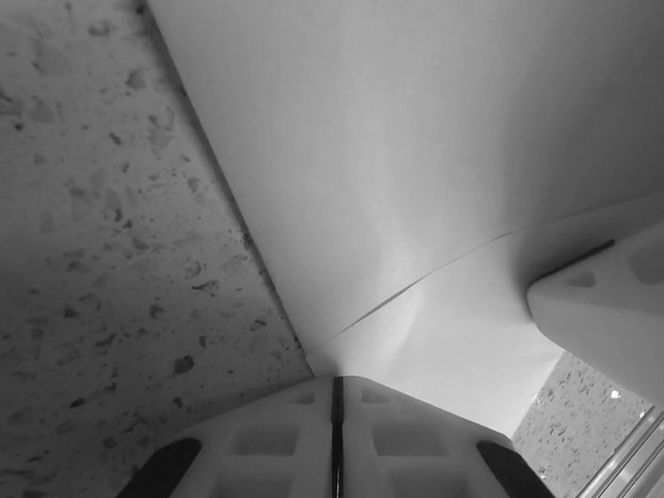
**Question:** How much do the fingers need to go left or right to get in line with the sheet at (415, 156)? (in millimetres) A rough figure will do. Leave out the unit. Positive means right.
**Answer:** 16

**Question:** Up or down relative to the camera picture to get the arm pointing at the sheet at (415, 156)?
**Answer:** up

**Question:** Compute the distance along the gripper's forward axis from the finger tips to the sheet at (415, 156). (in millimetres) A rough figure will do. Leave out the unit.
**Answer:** 16

